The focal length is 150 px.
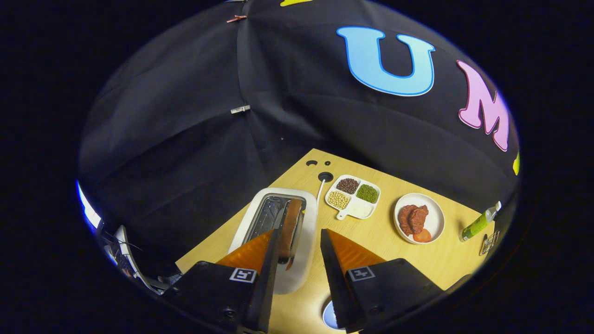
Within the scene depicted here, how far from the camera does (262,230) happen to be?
229mm

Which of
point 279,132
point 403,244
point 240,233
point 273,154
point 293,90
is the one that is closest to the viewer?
point 240,233

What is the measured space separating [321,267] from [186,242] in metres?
0.820

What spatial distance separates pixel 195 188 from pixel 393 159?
0.916 meters

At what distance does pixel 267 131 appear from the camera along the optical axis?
820 millimetres

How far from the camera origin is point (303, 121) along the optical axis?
0.700 metres

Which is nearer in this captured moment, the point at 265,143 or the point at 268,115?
the point at 268,115

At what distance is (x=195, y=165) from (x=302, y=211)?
605 mm

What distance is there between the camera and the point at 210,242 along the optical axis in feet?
1.185

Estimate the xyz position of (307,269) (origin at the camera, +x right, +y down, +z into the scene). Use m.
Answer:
(0.009, 0.157, 0.176)

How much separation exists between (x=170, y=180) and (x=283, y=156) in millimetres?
679

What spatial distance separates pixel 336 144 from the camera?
681 millimetres

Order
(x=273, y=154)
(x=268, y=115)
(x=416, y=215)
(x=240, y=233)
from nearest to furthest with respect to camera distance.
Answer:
(x=240, y=233)
(x=416, y=215)
(x=268, y=115)
(x=273, y=154)

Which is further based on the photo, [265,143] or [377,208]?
[265,143]

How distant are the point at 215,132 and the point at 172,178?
0.318 m

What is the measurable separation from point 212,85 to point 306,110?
0.466 m

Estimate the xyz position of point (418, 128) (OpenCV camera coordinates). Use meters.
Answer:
(0.411, -0.180, 0.392)

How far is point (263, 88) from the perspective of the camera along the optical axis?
2.048ft

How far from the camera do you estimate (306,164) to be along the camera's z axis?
647 millimetres

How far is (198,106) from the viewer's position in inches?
18.75

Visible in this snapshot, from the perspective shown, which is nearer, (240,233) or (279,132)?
(240,233)

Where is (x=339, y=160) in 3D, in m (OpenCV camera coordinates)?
(0.171, -0.065, 0.656)

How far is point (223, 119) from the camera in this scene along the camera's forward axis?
0.614m
